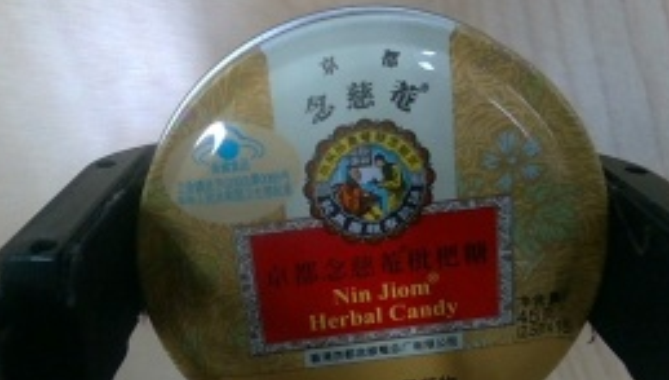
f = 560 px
Point (486, 192) lies at a distance from the round gold candy tin @ (375, 228) of about 17 millimetres.
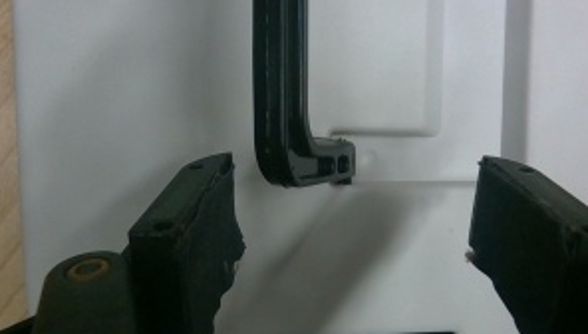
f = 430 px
Point (495, 98) lies at a distance from point (457, 82) of about 13 millimetres.
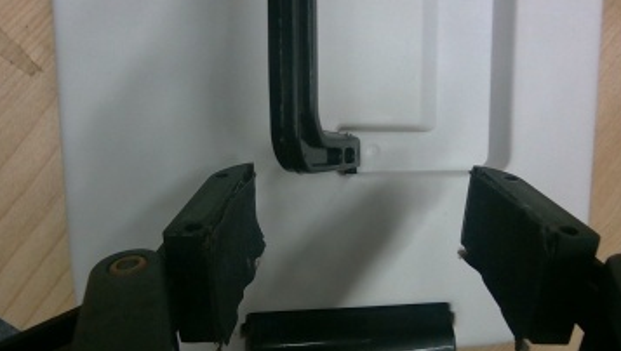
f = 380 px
The lid @ (174, 84) lies at a distance from the handle @ (298, 77) of about 59 millimetres.
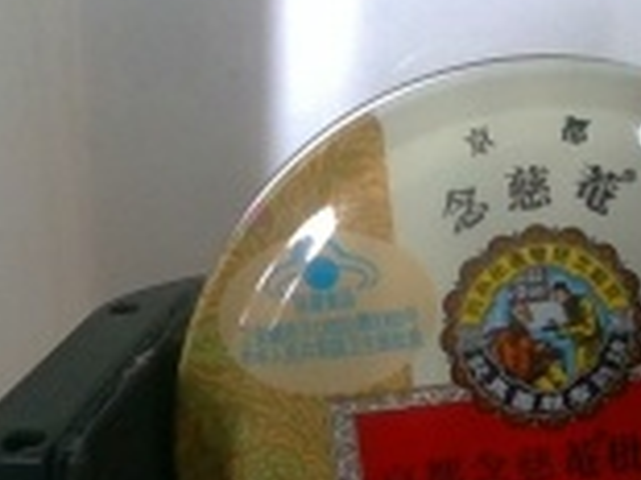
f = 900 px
Point (225, 295) lies at a distance from the candy tin @ (552, 424) of about 31 millimetres.
